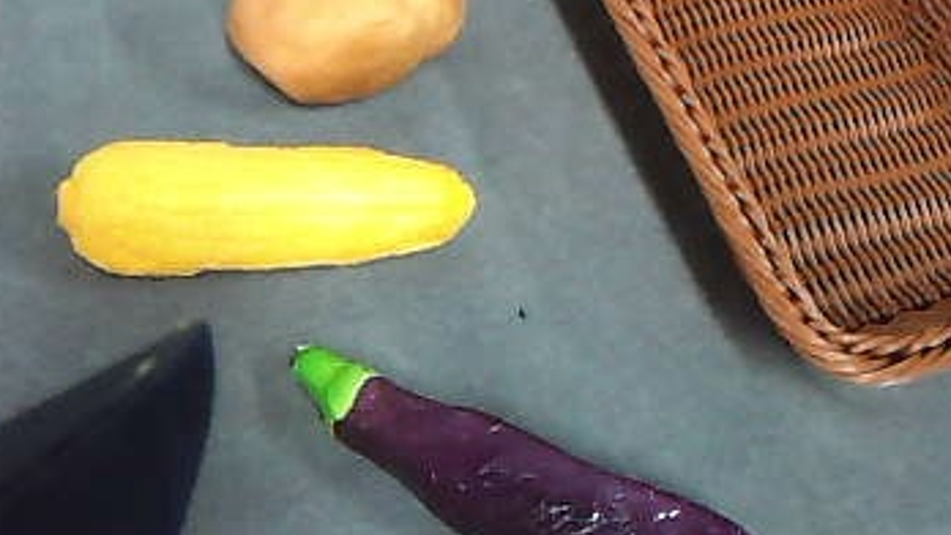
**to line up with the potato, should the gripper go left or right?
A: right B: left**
B: left

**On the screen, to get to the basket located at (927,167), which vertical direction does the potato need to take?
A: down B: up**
A: down

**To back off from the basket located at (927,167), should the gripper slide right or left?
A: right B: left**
B: left

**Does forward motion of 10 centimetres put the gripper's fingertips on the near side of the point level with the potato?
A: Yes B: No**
A: Yes

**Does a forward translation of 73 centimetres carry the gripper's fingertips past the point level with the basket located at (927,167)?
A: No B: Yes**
B: Yes

